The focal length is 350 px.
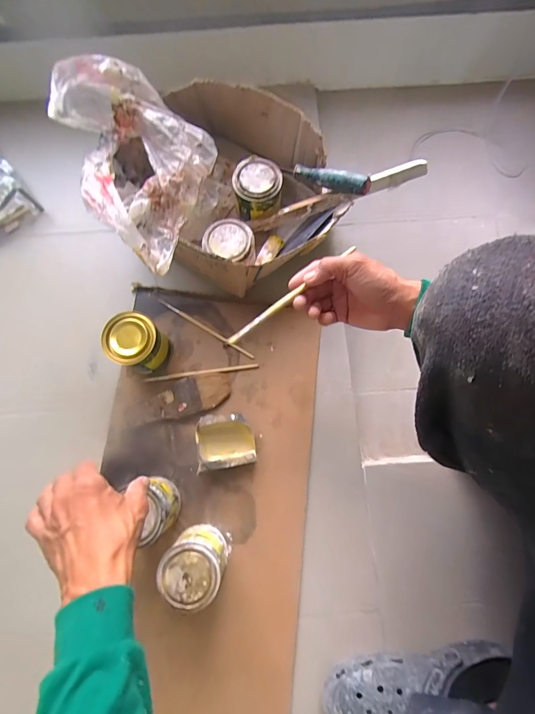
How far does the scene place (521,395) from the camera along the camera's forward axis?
0.178 m

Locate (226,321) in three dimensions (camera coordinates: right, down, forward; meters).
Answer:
(-0.064, -0.057, 0.557)

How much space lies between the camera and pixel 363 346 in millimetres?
577

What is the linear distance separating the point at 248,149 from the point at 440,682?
0.808 metres

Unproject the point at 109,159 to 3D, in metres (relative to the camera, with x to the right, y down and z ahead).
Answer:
(-0.196, -0.245, 0.435)

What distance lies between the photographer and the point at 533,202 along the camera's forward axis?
64.7 cm

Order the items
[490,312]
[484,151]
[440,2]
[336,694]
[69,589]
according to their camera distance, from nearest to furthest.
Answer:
[490,312] → [69,589] → [336,694] → [440,2] → [484,151]

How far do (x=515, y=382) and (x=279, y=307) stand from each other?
0.850ft

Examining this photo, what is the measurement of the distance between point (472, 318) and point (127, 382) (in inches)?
18.68

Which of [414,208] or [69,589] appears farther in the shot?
[414,208]

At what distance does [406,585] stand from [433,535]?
0.080 m

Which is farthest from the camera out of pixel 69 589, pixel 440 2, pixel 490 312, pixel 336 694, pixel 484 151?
pixel 484 151

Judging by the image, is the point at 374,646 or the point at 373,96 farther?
the point at 373,96

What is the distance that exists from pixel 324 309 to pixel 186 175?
0.876 feet

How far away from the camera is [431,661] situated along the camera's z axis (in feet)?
1.432

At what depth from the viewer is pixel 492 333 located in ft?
0.580

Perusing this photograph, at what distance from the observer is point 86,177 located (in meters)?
0.405

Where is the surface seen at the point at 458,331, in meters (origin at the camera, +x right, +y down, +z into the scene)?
(0.104, -0.014, 0.190)

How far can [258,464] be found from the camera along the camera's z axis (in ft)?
1.677

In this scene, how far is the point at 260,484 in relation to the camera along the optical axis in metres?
0.505

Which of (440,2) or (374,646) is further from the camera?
(440,2)

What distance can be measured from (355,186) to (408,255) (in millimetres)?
245

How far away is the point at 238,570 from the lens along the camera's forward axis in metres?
0.480
